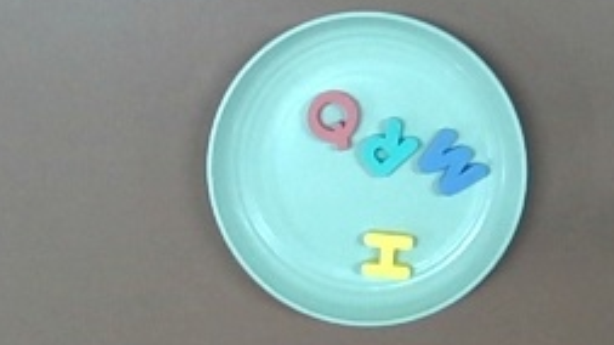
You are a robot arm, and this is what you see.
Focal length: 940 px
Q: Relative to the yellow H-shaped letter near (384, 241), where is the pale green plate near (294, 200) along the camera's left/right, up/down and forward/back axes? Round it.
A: left 6 cm; up 3 cm; forward 0 cm
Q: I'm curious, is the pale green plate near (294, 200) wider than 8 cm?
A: yes
